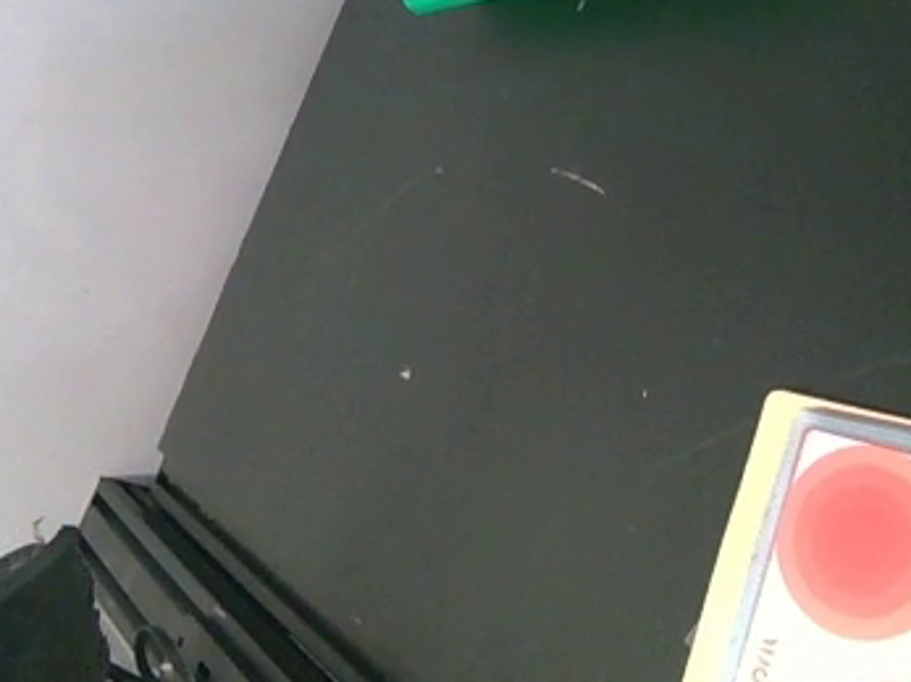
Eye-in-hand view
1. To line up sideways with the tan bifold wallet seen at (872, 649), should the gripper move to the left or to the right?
right
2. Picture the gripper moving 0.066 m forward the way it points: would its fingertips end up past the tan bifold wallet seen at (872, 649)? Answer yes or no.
No
